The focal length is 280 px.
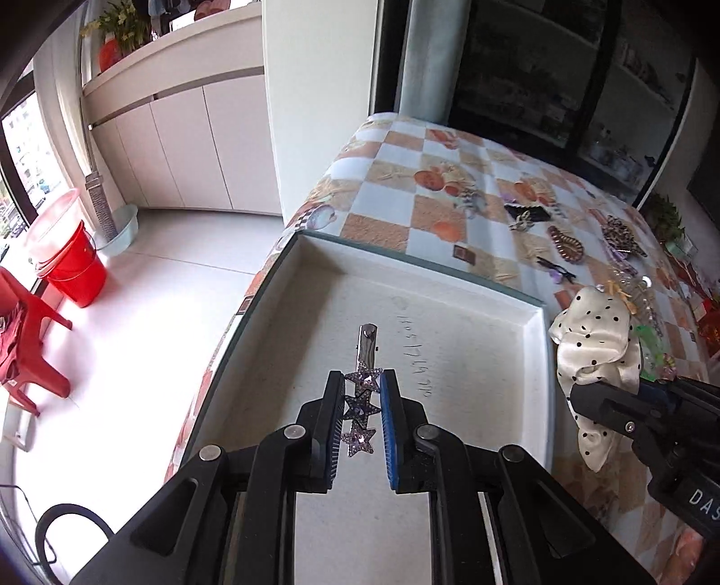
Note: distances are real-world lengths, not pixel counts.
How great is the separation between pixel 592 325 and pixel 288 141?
2.457 feet

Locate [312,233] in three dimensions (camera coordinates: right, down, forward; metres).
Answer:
(-0.040, -0.058, 0.209)

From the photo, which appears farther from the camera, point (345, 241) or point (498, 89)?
point (498, 89)

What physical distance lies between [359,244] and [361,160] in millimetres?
207

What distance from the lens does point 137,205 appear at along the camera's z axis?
1.06 metres

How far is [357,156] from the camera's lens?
35.3cm

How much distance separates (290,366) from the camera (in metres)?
0.18

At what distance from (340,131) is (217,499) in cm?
70.9

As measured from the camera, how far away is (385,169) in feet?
1.10

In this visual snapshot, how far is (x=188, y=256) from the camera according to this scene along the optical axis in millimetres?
977

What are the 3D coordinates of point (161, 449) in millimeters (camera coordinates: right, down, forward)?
(-615, 432, 597)

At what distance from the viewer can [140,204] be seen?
3.449 ft

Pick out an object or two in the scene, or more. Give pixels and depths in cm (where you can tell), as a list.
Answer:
- red stool [27,347]
- star clip [360,407]: 12.4 cm
- black hair clip [556,268]: 26.3 cm
- red bucket [74,270]
- tray [536,333]: 19.3 cm
- table [405,180]: 32.6 cm

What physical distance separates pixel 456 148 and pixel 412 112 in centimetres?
16.8

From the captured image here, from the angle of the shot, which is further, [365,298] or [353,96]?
[353,96]

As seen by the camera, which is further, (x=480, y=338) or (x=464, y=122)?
(x=464, y=122)

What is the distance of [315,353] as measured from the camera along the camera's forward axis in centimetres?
18.8

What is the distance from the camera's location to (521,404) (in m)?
0.18
